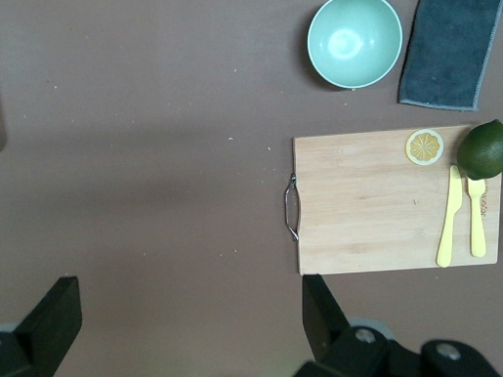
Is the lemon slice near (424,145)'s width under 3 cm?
No.

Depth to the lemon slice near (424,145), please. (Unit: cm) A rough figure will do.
Maybe 59 cm.

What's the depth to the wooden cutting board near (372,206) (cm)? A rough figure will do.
Close to 61 cm.

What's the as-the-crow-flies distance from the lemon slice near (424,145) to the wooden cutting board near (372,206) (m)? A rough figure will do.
approx 0.13 m

